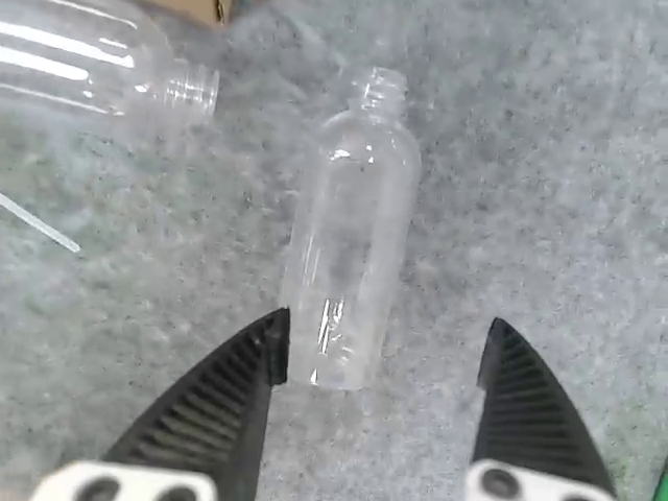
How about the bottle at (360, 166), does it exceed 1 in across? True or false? True.
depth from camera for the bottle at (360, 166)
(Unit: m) 0.193
